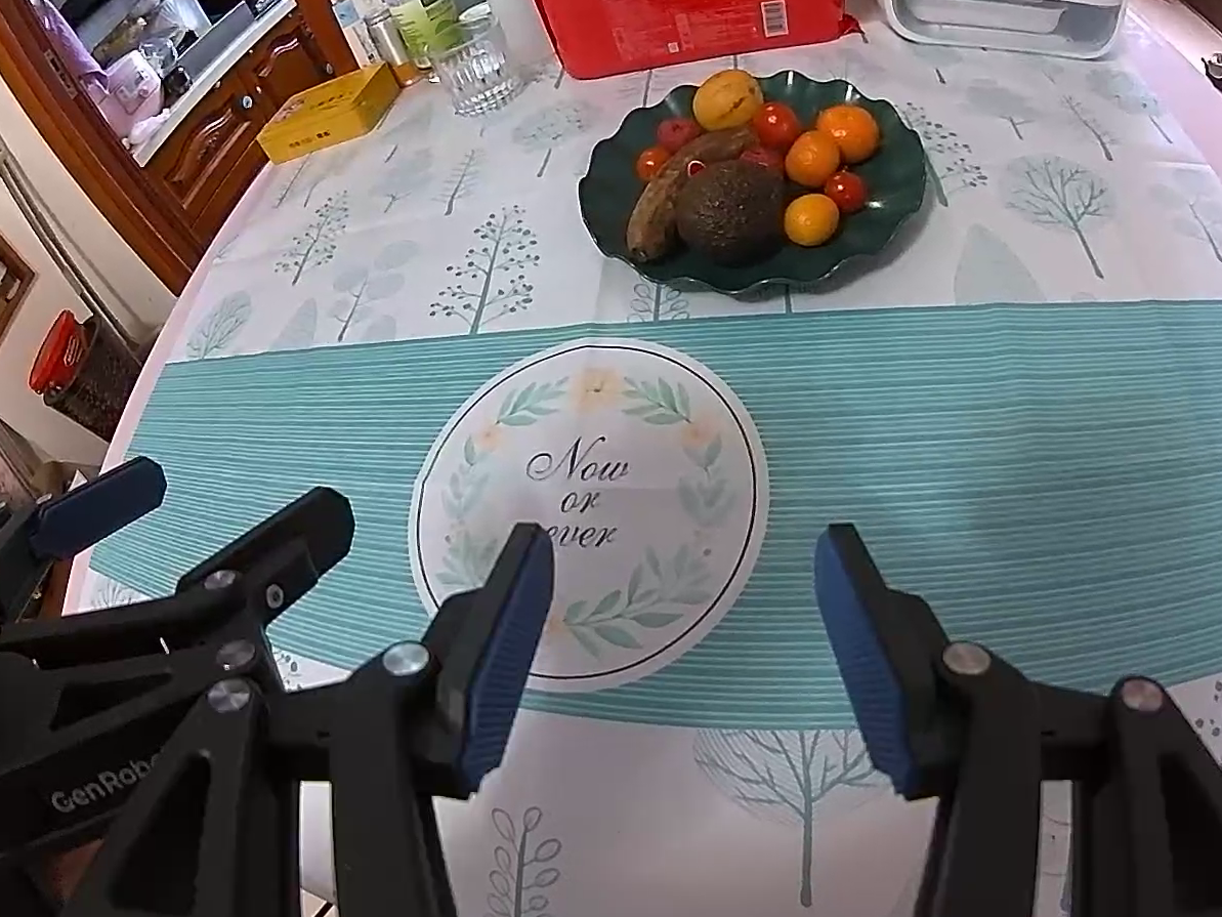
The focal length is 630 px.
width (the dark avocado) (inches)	2.5
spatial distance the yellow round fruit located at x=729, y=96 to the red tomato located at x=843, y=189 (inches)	4.7
